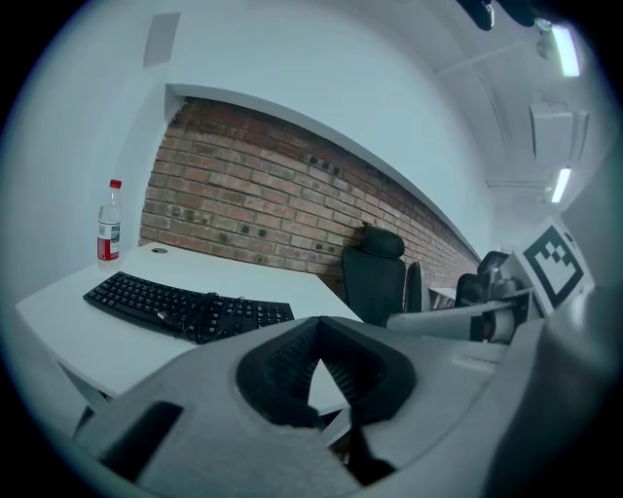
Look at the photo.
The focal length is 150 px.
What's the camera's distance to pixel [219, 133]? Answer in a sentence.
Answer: The z-distance from the camera to pixel [219, 133] is 48 centimeters.
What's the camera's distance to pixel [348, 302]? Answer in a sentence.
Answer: The z-distance from the camera to pixel [348, 302] is 61 centimeters.
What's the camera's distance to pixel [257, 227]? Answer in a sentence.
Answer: The z-distance from the camera to pixel [257, 227] is 63 centimeters.
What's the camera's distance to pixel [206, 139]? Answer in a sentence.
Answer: The z-distance from the camera to pixel [206, 139] is 47 centimeters.
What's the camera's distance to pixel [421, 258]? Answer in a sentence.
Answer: The z-distance from the camera to pixel [421, 258] is 115 centimeters.
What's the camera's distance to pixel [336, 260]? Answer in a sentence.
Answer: The z-distance from the camera to pixel [336, 260] is 81 centimeters.
